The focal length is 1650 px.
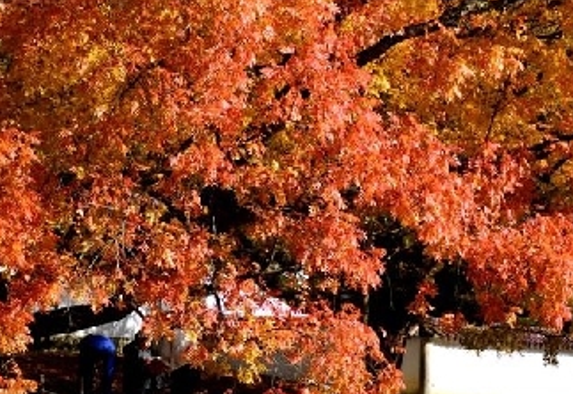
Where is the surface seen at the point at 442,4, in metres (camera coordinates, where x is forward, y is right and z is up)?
(23.71, 2.22, 2.74)

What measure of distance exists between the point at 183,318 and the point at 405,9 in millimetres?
5820

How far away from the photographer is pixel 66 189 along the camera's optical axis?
19.2m

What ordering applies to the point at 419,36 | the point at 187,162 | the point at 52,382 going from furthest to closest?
1. the point at 52,382
2. the point at 419,36
3. the point at 187,162

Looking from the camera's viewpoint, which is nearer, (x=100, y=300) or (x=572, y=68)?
(x=100, y=300)

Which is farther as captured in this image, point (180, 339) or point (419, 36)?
point (180, 339)

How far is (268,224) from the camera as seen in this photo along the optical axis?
19.3 metres

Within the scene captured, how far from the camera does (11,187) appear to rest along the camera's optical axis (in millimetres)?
17883

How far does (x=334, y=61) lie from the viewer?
19.6m

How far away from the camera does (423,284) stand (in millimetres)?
24117

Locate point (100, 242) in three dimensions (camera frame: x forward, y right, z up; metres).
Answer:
(19.04, -2.16, -0.52)

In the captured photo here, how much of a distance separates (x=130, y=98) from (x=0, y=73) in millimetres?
2336

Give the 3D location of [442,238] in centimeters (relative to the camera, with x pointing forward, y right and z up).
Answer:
(1938, 182, -49)

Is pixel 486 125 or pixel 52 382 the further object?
pixel 52 382

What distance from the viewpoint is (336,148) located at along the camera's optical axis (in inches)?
751

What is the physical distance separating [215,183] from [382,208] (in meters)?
2.11

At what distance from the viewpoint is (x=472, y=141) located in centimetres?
2337

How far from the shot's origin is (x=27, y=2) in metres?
19.2

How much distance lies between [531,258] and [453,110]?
3860 mm

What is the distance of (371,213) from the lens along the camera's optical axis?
2357cm

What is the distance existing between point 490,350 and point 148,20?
838 inches

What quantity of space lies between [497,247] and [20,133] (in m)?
6.21

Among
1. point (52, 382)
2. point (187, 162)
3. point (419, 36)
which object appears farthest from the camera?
point (52, 382)
